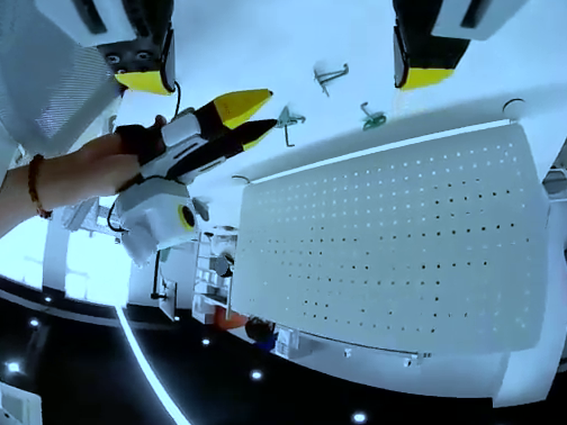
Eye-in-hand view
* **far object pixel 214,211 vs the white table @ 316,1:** pixel 214,211
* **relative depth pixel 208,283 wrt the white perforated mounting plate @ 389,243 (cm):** 389.5
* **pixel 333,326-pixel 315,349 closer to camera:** pixel 333,326
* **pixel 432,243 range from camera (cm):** 32.1
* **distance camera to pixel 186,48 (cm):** 22.9
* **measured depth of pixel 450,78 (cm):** 21.7
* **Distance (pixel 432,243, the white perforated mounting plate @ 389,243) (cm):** 7.6
